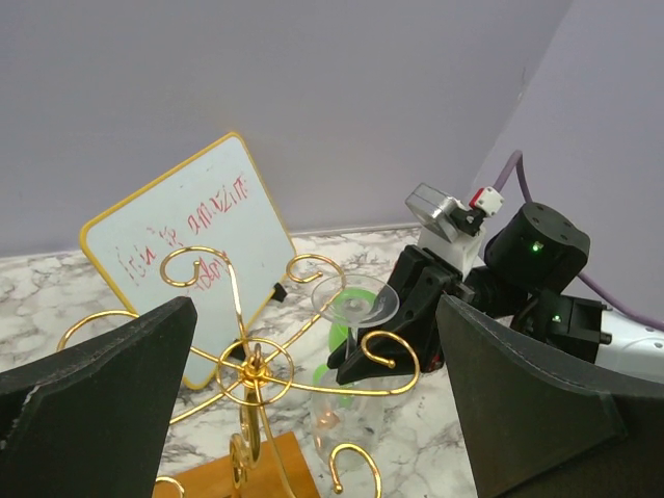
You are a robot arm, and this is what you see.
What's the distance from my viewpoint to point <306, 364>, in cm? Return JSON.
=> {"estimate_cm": 69}
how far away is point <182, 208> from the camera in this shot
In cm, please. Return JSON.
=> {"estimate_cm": 60}
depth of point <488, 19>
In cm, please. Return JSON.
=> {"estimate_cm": 76}
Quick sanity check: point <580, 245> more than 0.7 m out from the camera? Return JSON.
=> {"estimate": false}
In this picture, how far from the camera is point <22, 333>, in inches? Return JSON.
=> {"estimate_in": 24}
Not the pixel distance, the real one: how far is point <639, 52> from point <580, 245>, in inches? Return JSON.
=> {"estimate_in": 23}
